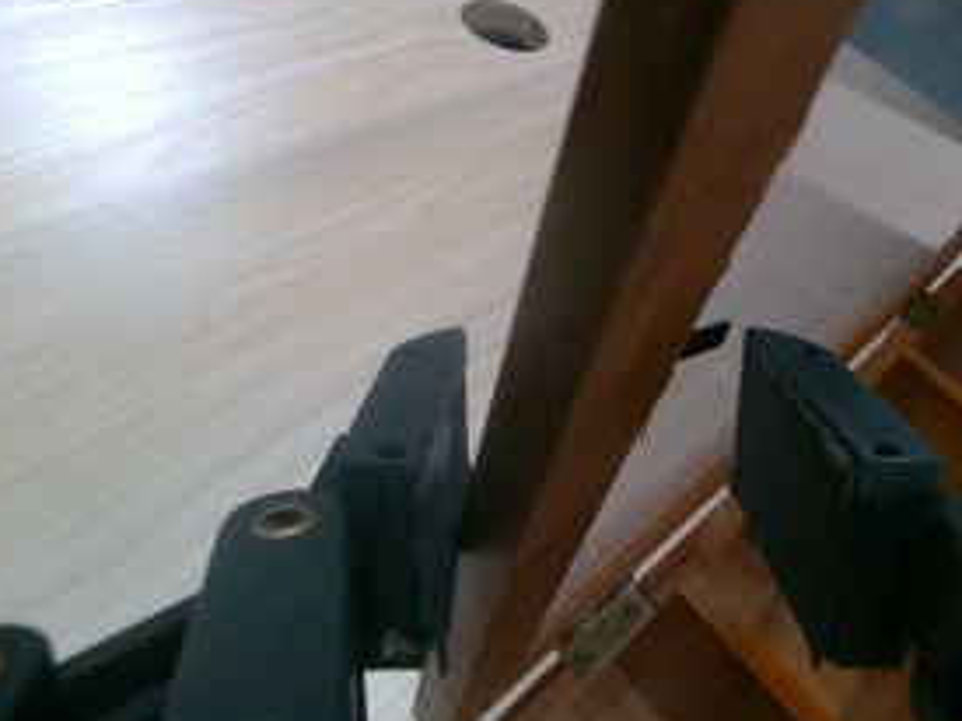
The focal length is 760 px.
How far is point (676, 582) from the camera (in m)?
0.173
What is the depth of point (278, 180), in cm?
28.7
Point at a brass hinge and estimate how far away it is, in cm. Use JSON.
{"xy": [610, 628], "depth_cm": 16.3}
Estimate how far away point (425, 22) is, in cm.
38.3
